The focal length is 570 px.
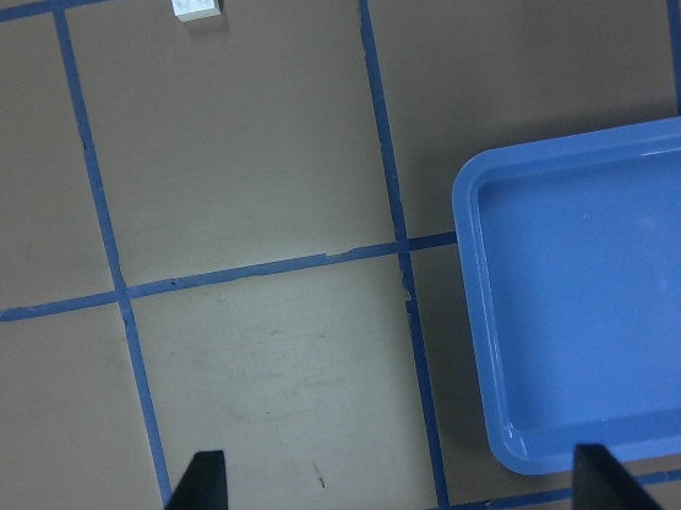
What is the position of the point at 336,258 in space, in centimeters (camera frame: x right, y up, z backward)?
(-0.4, -0.3, -47.8)

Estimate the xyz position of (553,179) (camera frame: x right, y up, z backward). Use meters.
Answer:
(0.174, 0.062, -0.462)

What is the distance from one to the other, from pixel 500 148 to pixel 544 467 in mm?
262

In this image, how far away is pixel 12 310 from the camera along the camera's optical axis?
493 millimetres

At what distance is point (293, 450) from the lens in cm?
49.9

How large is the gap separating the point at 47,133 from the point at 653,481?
59.7 cm

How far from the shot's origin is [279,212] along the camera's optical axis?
0.47m

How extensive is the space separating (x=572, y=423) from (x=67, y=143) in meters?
0.49

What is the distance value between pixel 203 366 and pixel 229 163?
0.576 ft

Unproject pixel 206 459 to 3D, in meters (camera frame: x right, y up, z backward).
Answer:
(-0.033, -0.050, -0.139)

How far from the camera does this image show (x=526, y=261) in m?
0.47

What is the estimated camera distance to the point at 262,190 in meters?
0.47

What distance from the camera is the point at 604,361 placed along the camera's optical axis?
0.48 m

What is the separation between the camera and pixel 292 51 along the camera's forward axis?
459 mm

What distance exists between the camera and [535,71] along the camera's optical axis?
45.4 cm

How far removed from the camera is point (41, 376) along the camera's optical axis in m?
0.50

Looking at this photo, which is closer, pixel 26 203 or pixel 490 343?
pixel 490 343

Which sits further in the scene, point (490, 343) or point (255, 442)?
point (255, 442)

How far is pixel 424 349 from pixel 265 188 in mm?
191

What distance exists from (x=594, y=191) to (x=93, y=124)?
0.41 metres
